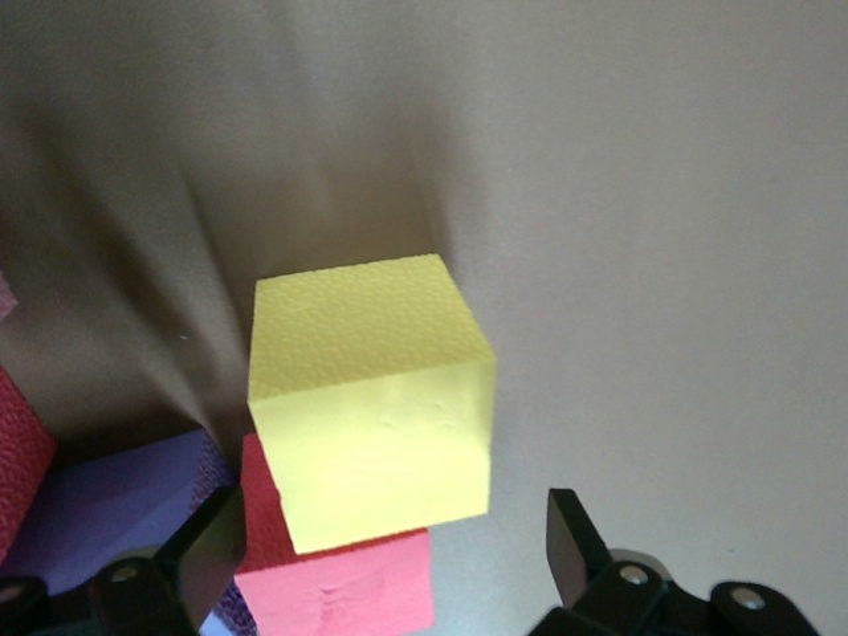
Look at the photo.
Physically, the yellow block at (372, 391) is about 8 cm in length.
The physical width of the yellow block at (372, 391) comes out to 6 cm.
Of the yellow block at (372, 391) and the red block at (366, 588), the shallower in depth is the yellow block.
